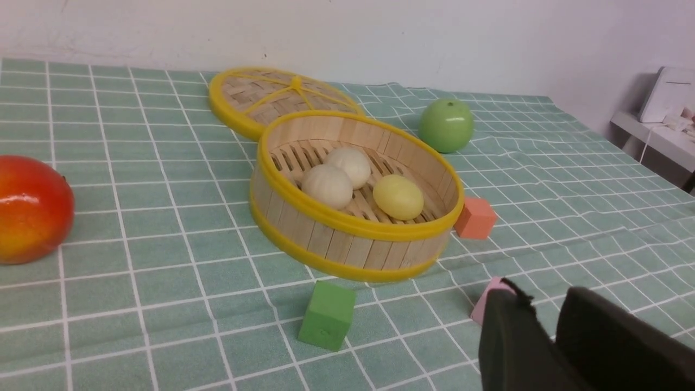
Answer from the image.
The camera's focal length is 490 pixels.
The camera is 11.8 inches above the work surface.
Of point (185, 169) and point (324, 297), point (324, 297) is higher.
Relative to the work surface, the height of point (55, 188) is 2.3 inches.
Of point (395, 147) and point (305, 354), point (395, 147) is higher.
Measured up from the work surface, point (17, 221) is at 1.9 inches.
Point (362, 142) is 1.3 inches above the work surface.
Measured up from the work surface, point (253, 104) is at 0.7 inches.
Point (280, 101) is 0.8 inches above the work surface.
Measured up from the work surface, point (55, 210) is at 1.9 inches.
